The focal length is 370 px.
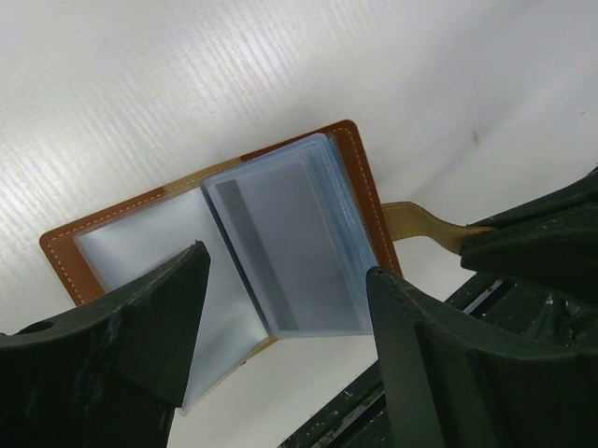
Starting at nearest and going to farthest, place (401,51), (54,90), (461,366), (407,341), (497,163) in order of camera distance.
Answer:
(461,366) → (407,341) → (54,90) → (401,51) → (497,163)

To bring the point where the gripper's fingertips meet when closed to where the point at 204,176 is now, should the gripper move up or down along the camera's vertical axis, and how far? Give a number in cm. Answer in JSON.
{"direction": "up", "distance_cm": 4.4}

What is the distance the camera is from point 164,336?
0.109m

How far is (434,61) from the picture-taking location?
22.6 centimetres

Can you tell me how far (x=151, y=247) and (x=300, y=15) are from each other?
14.1cm

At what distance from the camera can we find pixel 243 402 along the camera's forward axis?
0.209 m

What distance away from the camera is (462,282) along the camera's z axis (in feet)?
0.856

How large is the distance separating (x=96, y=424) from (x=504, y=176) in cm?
27.6

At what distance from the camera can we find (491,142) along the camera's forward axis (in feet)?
0.827

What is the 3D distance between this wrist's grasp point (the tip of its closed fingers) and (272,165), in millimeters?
46

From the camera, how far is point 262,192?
161 mm

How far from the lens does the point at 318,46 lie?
0.649 feet

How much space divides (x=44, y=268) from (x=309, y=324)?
126 mm

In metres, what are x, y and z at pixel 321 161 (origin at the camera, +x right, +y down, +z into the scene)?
(0.008, -0.028, 0.151)

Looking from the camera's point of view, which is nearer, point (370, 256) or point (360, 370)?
point (370, 256)

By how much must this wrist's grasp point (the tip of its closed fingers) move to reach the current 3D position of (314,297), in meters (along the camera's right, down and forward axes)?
(0.013, 0.014, 0.028)

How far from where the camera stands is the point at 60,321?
0.088 metres

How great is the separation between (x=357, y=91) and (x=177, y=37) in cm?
9.9

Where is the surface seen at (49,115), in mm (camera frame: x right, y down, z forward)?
(-110, -49, 157)

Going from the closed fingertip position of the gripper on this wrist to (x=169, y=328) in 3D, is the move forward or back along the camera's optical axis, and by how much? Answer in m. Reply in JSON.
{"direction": "back", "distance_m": 0.036}

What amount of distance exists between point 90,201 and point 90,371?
0.119 meters

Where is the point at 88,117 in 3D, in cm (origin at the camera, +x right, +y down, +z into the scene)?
(-9.6, -5.0, 16.3)

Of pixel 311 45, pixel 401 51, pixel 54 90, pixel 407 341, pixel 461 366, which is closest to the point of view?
pixel 461 366

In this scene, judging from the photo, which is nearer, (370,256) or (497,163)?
(370,256)

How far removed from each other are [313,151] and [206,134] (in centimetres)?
6.4

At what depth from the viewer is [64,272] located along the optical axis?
16.6cm

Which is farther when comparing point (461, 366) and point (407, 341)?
point (407, 341)
